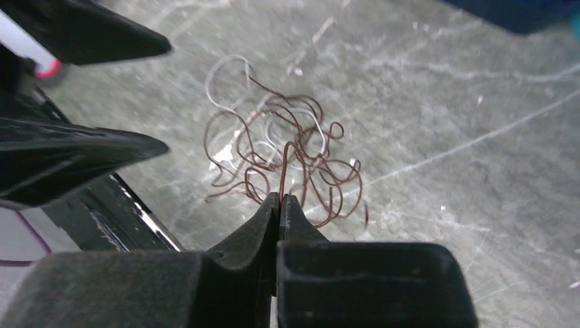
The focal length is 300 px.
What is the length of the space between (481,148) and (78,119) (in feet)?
1.610

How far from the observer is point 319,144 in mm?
318

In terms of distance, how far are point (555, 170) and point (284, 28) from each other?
29.4cm

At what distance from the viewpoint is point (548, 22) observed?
0.229 metres

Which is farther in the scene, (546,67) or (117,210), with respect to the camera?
(117,210)

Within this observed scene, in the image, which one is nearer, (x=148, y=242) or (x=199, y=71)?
(x=199, y=71)

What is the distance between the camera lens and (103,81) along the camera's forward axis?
0.386 metres

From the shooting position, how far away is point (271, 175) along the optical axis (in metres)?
0.335

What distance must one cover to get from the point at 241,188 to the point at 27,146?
228 millimetres

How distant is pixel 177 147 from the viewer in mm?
364

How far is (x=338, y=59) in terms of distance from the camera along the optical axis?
1.002 feet

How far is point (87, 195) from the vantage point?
407 mm

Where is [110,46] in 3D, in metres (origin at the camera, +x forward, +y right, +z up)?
(0.190, -0.120, 0.075)

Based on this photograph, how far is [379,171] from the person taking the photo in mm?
304

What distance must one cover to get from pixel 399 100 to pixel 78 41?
0.263 m

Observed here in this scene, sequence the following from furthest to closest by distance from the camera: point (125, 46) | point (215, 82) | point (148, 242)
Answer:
1. point (148, 242)
2. point (215, 82)
3. point (125, 46)

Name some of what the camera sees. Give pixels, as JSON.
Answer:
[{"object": "brown strand", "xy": [284, 165]}]

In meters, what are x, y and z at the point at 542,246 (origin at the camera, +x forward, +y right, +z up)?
(0.271, 0.228, -0.077)
